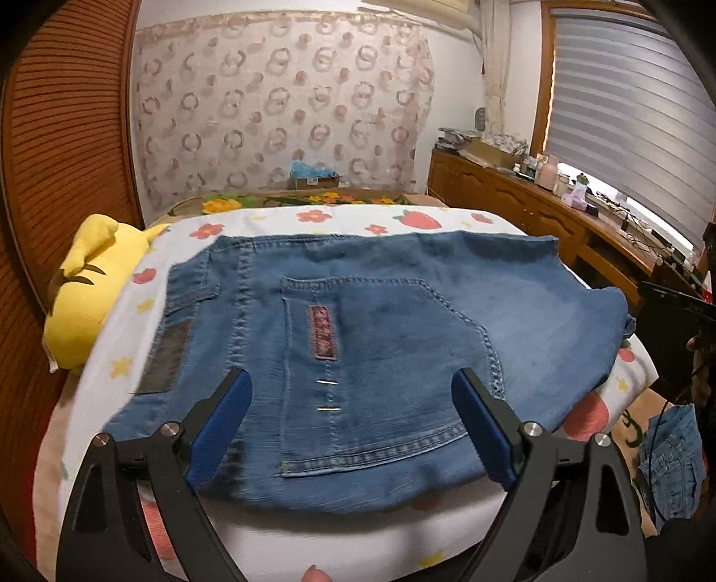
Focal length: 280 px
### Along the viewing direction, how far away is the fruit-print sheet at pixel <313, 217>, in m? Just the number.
0.409

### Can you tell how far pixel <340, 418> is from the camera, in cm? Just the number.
14.6

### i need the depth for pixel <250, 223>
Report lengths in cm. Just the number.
38.0

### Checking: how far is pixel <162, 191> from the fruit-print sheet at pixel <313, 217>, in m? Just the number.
1.937

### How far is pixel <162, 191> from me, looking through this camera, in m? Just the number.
1.604

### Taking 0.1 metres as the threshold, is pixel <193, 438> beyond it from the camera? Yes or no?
no

